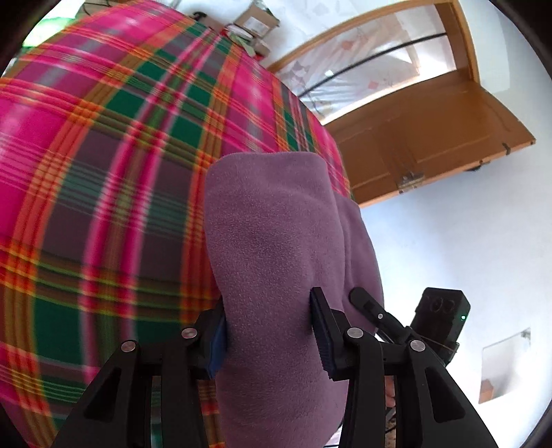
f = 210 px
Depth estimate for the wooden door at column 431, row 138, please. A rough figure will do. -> Roughly 0.97 metres from the viewpoint.
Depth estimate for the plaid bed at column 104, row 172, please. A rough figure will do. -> Roughly 0.12 metres from the viewpoint.
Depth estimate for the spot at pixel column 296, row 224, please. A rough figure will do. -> Roughly 0.12 metres from the viewpoint.
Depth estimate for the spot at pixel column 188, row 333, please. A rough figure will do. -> Roughly 0.08 metres from the viewpoint.
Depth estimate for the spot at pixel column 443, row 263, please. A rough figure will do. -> Roughly 1.04 metres from the viewpoint.
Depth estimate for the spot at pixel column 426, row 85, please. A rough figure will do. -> Roughly 1.10 metres from the viewpoint.
